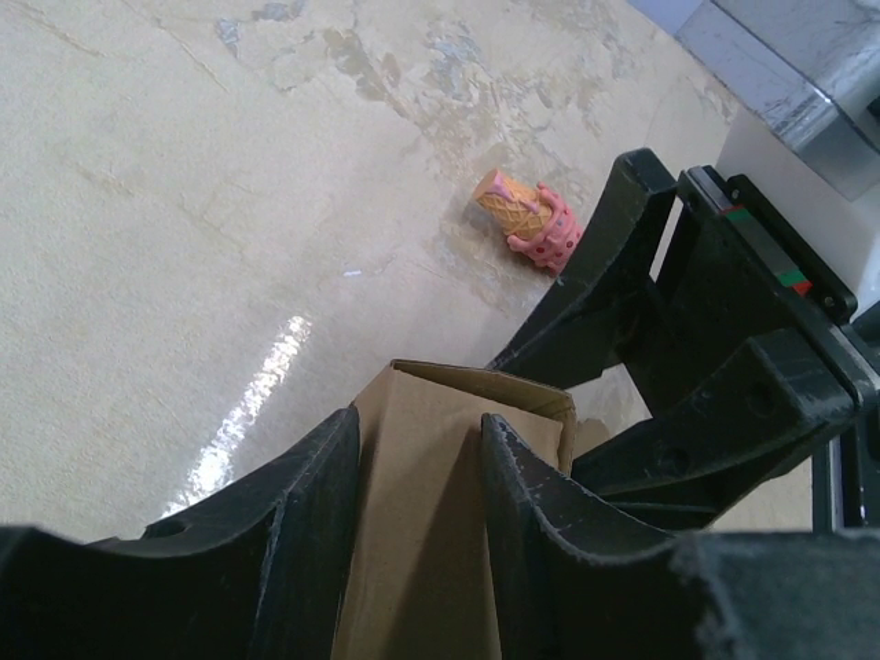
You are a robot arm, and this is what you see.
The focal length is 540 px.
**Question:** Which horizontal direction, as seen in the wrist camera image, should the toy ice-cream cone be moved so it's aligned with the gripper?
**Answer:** left

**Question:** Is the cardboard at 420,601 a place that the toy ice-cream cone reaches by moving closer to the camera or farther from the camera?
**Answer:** closer

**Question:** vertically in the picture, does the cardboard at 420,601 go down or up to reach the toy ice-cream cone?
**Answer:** up

